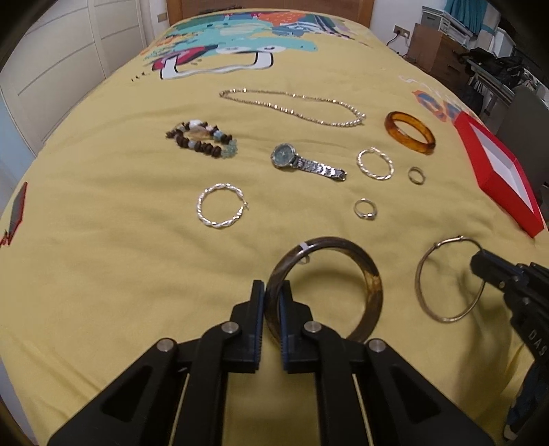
1. How distant is the surface at column 217, row 328 from the surface at column 413, row 250?
It's about 15.3 centimetres.
2. Does the surface at column 240, row 393 lie farther from the camera than the surface at column 118, row 244? (Y/N)
N
3. Guess how far the surface at column 394, row 103 is from the lens.
24.5 centimetres, roughly.
4. I want to know how far the surface at column 205, row 169 is from the camera.
17.5 centimetres, roughly.
5. Looking at this photo, would you say the surface at column 413, row 250 is nearer to the camera than the surface at column 217, row 328? (Y/N)
N
6. How far is the surface at column 154, row 237 from where the picture was taken?
It's roughly 14.6 centimetres from the lens.
